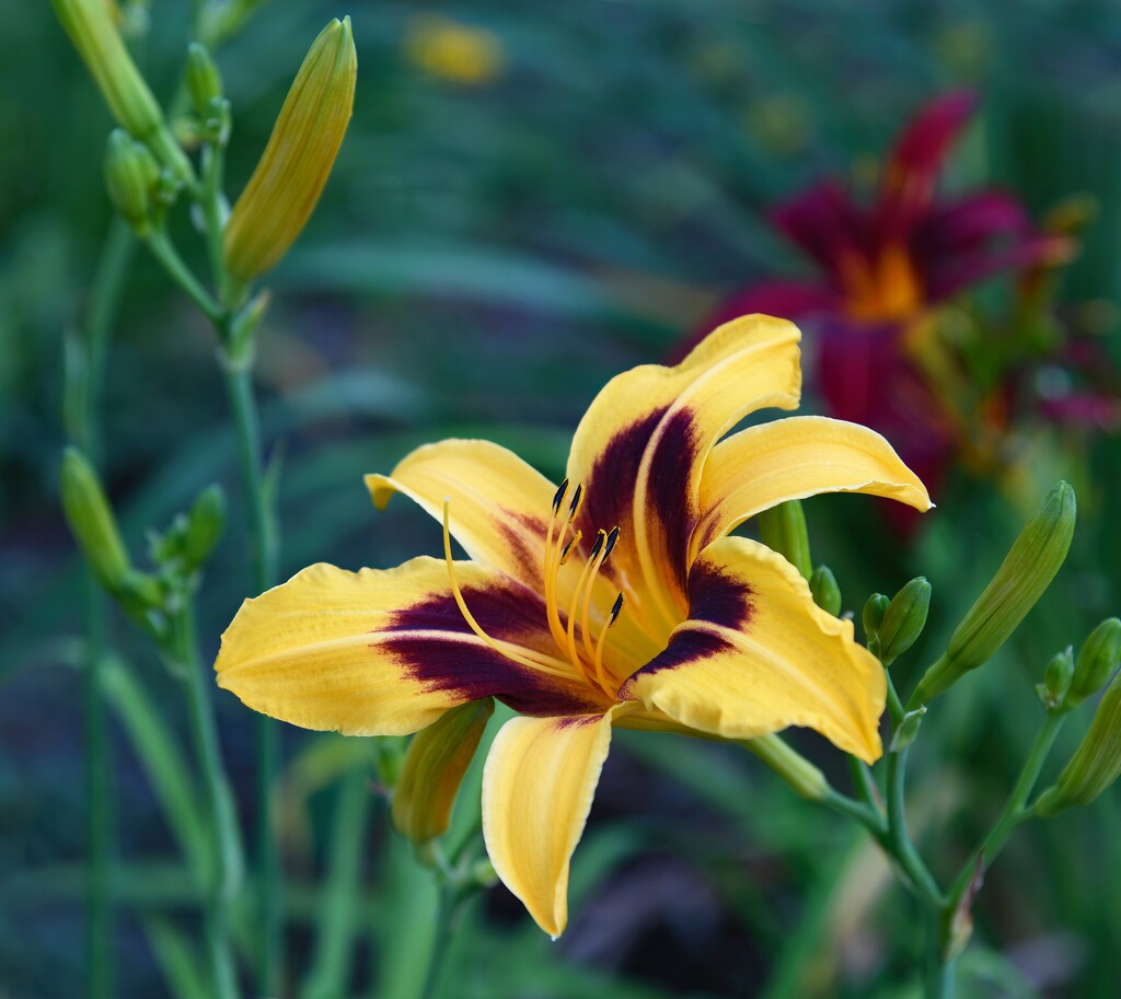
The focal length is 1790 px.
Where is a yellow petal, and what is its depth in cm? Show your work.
Position in the image: (389, 649)
Opposite edges: (221, 649), (574, 675)
Apparent span = √((574 - 221)² + (675 - 649)²) = 354 px
Physical span ≈ 6.9 cm
Distance = focal length · physical span / apparent span = 1790 · 6.9 / 354 = 34.9 cm
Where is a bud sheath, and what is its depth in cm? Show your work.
Position in the image: (293, 157)
Opposite edges: (242, 282), (347, 18)
Apparent span = √((347 - 242)² + (282 - 18)²) = 284 px
Physical span ≈ 6.0 cm
Distance = focal length · physical span / apparent span = 1790 · 6.0 / 284 = 37.8 cm
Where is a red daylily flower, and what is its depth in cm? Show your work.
Position in the image: (896, 279)
Opposite edges: (848, 417), (960, 91)
Apparent span = √((960 - 848)² + (417 - 91)²) = 345 px
Physical span ≈ 12.4 cm
Distance = focal length · physical span / apparent span = 1790 · 12.4 / 345 = 64.3 cm
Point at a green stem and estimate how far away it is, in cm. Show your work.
Position in the image: (264, 724)
Opposite edges: (250, 358), (273, 994)
Apparent span = √((273 - 250)² + (994 - 358)²) = 636 px
Physical span ≈ 14.9 cm
Distance = focal length · physical span / apparent span = 1790 · 14.9 / 636 = 41.9 cm
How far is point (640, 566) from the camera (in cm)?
38.7
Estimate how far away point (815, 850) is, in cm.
71.6
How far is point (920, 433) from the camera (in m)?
0.627
